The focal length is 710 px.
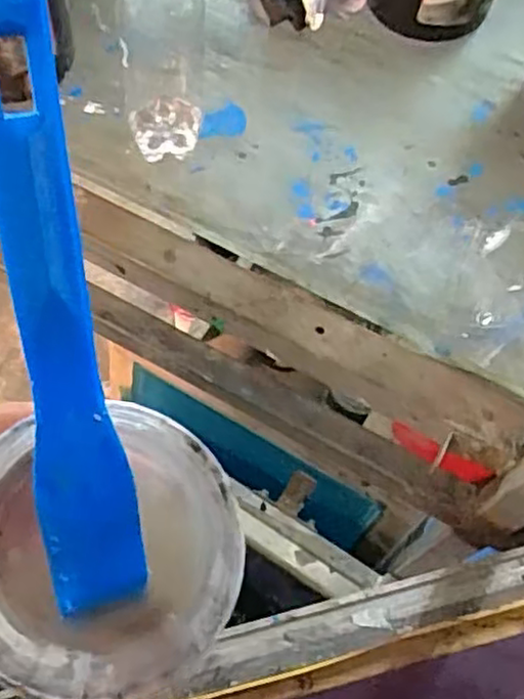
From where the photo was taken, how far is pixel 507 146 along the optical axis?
583 millimetres

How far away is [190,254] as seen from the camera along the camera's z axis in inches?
22.61

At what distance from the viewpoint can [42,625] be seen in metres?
0.341

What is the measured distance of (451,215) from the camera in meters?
0.549

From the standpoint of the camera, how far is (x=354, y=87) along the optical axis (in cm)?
61.3

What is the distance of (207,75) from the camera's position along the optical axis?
59.7cm

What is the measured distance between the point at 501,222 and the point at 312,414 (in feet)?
0.663

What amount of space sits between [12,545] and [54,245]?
18.1 centimetres

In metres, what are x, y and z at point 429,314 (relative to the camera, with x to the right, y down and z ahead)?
(0.111, -0.021, 0.505)

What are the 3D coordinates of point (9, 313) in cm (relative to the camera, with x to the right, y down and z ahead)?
(-51.9, -6.7, 141.3)

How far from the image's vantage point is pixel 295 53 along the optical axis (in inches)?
24.59

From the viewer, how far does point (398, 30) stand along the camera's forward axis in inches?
25.21

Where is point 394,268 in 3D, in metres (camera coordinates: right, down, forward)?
(0.090, -0.054, 0.522)

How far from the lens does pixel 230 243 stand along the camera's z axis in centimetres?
52.3
